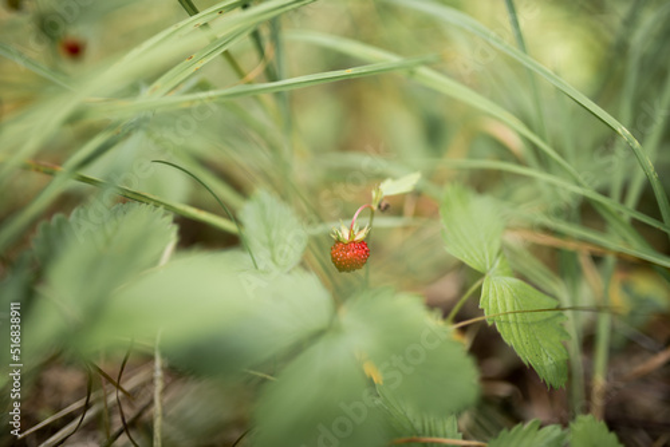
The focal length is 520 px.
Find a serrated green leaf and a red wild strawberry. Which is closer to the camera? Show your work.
Serrated green leaf: pixel (410, 352), depth ≈ 12.5 cm
Red wild strawberry: pixel (350, 249), depth ≈ 15.1 cm
Depths: 12.5 < 15.1
Closer: serrated green leaf
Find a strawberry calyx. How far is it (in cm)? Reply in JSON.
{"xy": [350, 233], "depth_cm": 15.3}
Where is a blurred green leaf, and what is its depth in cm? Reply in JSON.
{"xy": [216, 312], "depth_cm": 11.7}
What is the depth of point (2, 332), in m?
0.14
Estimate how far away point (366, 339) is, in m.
0.12
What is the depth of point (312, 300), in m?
0.12
